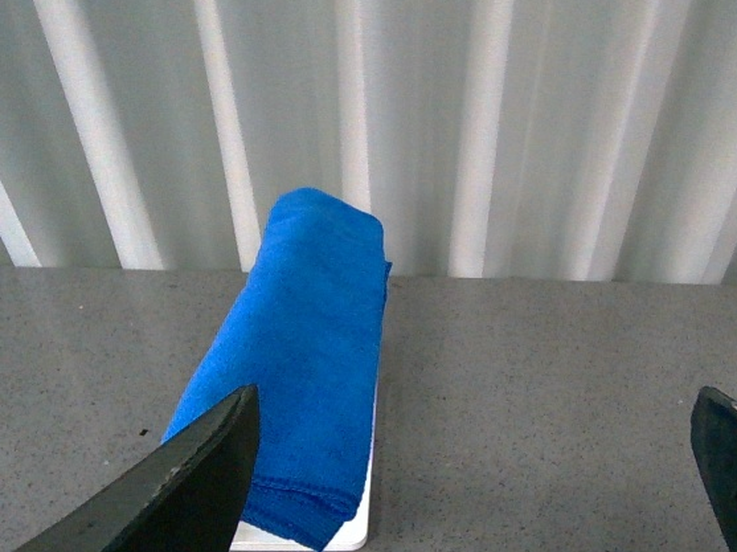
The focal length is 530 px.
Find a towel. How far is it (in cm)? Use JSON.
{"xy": [311, 355], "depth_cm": 33.2}
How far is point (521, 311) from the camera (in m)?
0.645
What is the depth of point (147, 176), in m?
0.622
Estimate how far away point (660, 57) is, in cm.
55.3
